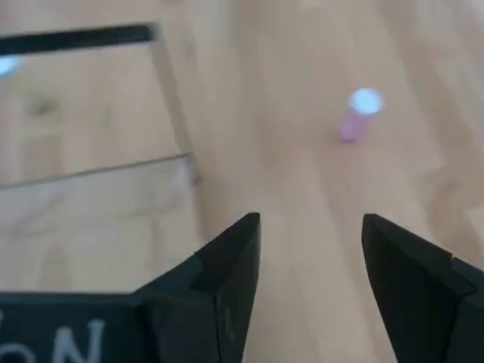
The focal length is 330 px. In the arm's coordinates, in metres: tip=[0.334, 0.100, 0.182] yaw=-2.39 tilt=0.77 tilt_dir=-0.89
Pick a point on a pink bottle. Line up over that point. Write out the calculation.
Pink bottle: pixel (366, 100)
Going straight down, the gripper lands at: (273, 288)
Gap right in the picture ≈ 0.077 m
Gap up in the picture ≈ 0.155 m
Picture right, in the arm's axes = (cos(yaw), sin(yaw)) = (cos(-2.39), sin(-2.39)) = (-0.731, -0.683)
Picture up, in the arm's axes = (-sin(yaw), cos(yaw)) = (0.683, -0.731)
Move = gap right × picture right + gap up × picture up = 0.077 × (-0.731, -0.683) + 0.155 × (0.683, -0.731) = (0.050, -0.166) m
Target = tip + move = (0.334, 0.100) + (0.050, -0.166) = (0.384, -0.066) m
Length of the move = √(0.050² + (-0.166)²) = 0.173 m
Lined up to begin with (within 0.02 m)? 0.173 ≥ 0.02, so no
